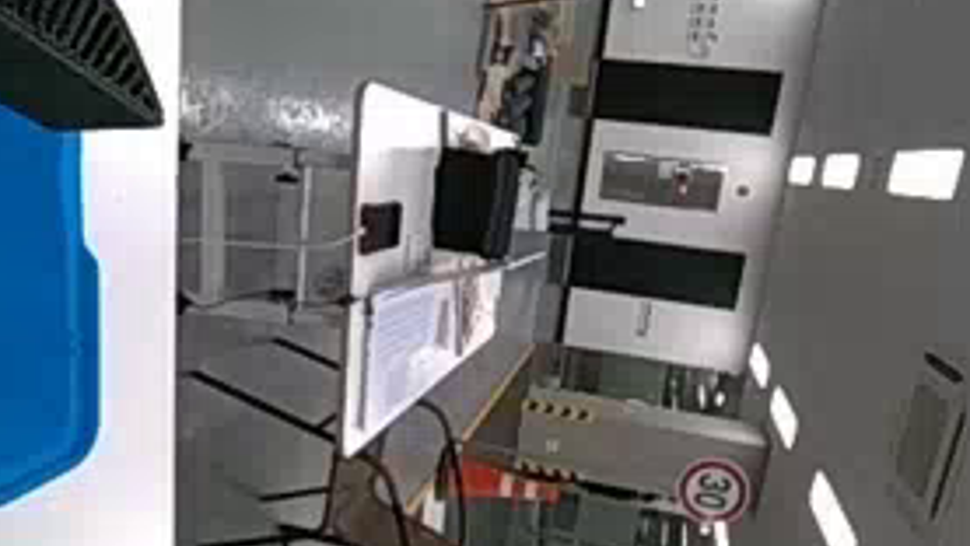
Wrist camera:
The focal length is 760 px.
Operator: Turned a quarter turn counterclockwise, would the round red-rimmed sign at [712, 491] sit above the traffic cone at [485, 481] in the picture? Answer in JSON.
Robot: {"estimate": "yes"}
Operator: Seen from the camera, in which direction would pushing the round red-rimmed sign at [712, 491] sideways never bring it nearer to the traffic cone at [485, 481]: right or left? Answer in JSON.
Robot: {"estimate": "right"}
